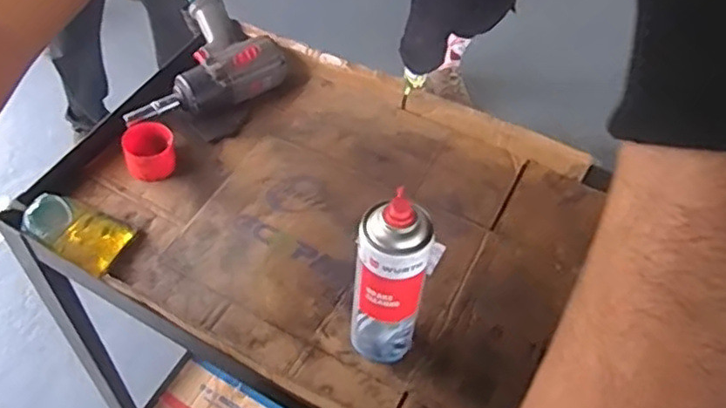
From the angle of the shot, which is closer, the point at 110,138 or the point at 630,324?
the point at 630,324

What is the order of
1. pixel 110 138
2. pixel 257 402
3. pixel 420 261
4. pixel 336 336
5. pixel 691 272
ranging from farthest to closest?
pixel 257 402 → pixel 110 138 → pixel 336 336 → pixel 420 261 → pixel 691 272

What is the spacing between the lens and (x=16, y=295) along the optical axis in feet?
5.323

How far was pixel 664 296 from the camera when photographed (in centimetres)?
17.8

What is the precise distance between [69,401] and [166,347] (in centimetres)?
26.6

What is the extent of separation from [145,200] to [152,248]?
82 mm

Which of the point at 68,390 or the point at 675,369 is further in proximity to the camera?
the point at 68,390

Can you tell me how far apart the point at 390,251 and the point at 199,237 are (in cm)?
31.8

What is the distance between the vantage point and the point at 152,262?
0.761m

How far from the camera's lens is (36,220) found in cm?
75.8

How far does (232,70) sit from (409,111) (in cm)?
25.5

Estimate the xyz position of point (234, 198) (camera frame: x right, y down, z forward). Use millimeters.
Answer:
(-169, -7, 834)

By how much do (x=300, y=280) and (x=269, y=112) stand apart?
11.03 inches

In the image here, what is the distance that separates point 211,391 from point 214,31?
847 millimetres

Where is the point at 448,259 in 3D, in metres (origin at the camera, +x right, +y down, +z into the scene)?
(0.099, 0.066, 0.788)

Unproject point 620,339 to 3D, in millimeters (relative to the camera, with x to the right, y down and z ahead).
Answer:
(68, 36, 185)

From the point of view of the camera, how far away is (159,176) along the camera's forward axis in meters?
0.833

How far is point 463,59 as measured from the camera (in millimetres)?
2027

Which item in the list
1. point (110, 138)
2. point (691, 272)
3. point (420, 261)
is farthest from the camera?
point (110, 138)

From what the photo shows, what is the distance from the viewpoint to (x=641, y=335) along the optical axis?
18.1 cm

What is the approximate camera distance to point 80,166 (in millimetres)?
836

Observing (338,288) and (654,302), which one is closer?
(654,302)

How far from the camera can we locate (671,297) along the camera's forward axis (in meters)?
0.177
